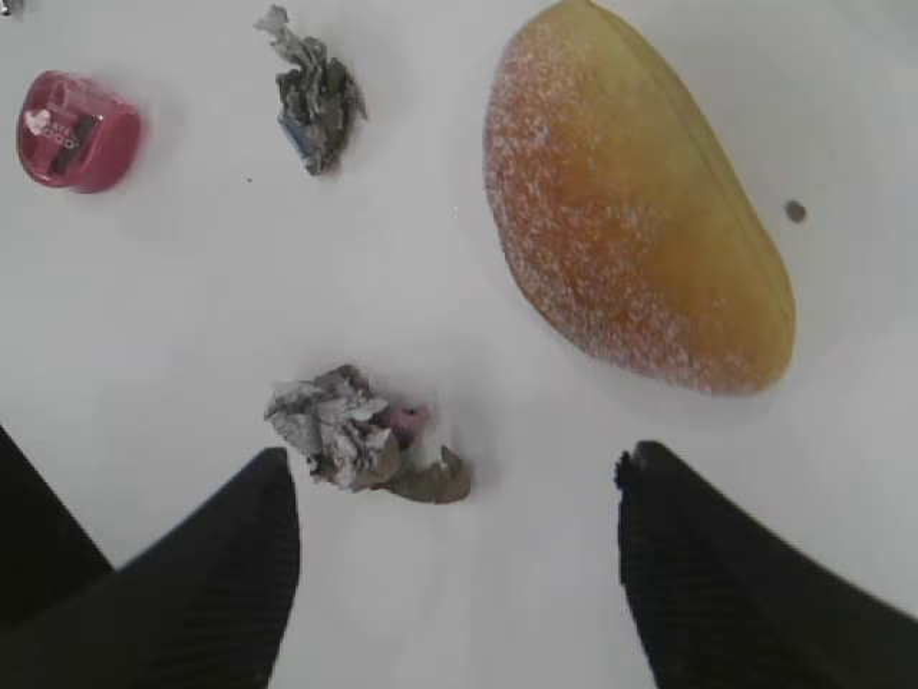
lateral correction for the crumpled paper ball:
left
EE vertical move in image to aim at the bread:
up
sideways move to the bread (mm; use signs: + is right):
+45
